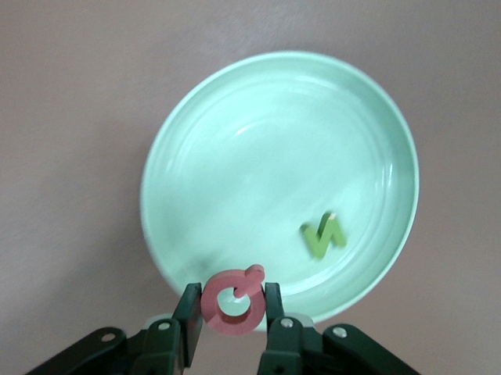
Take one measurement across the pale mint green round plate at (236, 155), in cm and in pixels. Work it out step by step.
Physical size: about 19.5 cm
Opposite edges: (149, 153), (415, 209)
Apparent size = sqrt((415 - 149)^2 + (209 - 153)^2) = 272 px
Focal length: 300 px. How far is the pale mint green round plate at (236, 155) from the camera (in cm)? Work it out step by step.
Depth = focal length * physical size / apparent size = 300 * 19.5 / 272 = 21.5 cm
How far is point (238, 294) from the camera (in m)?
0.149
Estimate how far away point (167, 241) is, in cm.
21.0
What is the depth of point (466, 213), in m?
0.267
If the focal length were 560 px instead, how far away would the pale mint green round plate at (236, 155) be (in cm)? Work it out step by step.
Depth = focal length * physical size / apparent size = 560 * 19.5 / 272 = 40.1 cm
